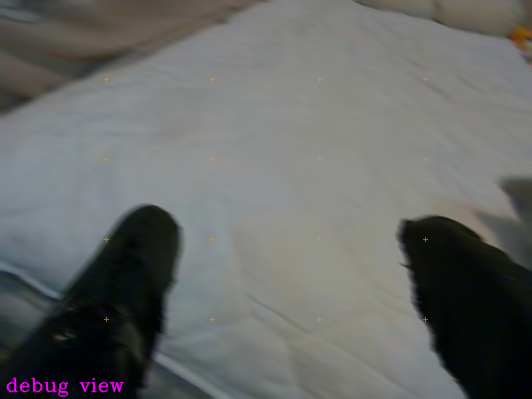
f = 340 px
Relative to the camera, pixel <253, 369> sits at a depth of 10.7 inches.
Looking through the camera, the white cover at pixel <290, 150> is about 16.7 inches away.
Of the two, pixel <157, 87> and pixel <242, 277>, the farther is pixel <157, 87>.
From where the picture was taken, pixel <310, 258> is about 12.3 inches away.
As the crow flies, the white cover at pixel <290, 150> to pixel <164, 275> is 13.9 inches.
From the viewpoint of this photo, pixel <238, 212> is 13.2 inches away.
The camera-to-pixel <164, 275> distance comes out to 3.4 inches.
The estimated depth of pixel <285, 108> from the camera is 19.5 inches.
